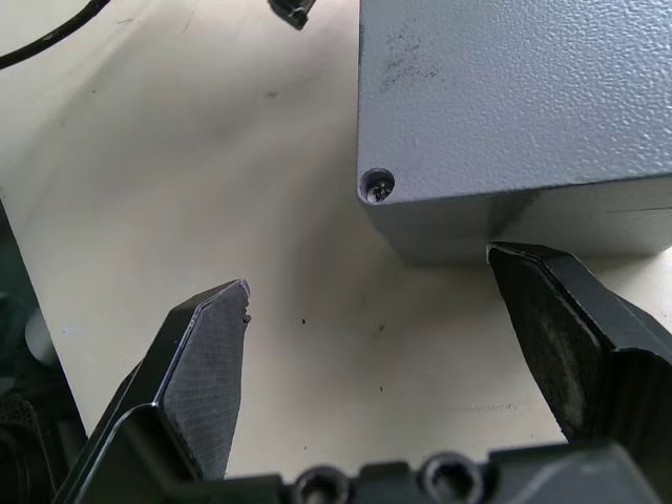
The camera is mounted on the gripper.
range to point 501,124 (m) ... 0.08
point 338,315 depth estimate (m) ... 0.14
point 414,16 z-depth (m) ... 0.10
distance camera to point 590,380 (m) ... 0.06
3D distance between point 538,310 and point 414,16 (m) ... 0.07
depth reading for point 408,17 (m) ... 0.10
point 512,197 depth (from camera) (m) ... 0.08
